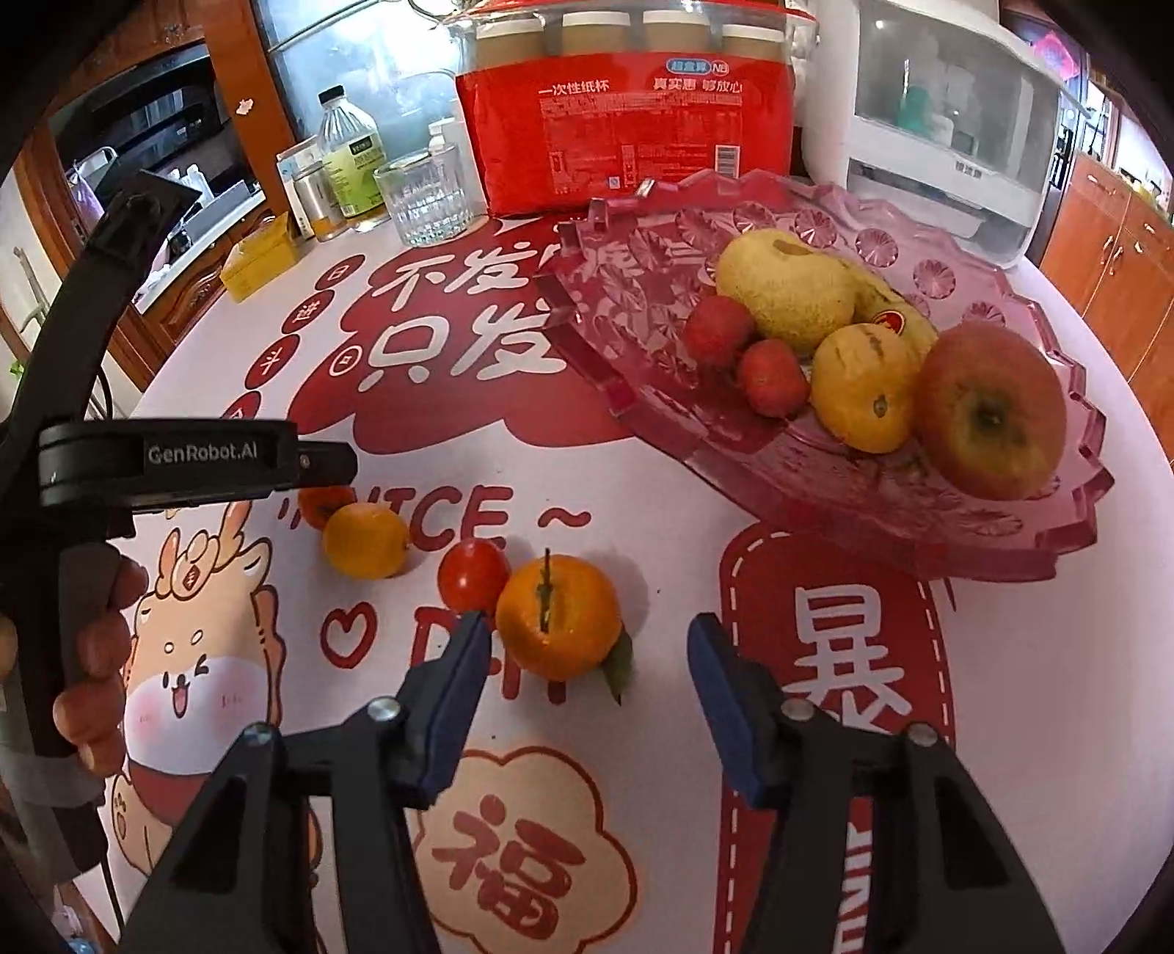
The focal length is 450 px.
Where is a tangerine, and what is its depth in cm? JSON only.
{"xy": [559, 615], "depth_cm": 12.4}
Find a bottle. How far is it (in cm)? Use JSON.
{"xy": [353, 169], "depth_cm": 33.8}
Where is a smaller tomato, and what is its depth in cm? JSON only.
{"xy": [472, 574], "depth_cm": 14.7}
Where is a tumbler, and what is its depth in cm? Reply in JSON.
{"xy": [425, 194], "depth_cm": 31.9}
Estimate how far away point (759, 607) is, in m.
0.150
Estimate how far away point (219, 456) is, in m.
0.086
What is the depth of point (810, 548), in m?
0.159
